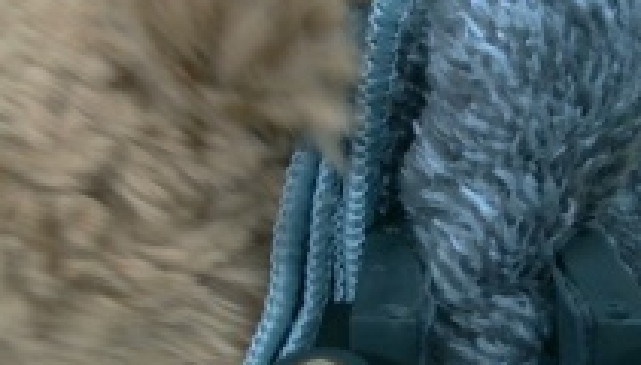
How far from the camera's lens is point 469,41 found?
0.263 ft

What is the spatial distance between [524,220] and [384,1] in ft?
0.110

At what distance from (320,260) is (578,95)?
4.4cm

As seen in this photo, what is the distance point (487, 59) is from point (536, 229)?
2.2 centimetres

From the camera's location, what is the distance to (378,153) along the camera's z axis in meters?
0.093

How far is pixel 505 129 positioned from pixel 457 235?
15 mm

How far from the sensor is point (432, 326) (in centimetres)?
8.4

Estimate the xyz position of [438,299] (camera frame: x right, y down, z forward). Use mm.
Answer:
(15, 15, 84)

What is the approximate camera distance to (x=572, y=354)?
0.075 metres

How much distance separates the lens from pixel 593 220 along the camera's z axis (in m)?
0.090

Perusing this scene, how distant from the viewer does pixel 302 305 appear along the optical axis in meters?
0.105

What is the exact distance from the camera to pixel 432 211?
0.085m

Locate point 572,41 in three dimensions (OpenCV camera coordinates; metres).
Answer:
(0.031, -0.017, 0.078)

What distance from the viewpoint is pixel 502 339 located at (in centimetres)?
8.1

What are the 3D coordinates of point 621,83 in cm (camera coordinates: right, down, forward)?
(3.8, -1.3, 8.0)

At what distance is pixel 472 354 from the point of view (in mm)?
81
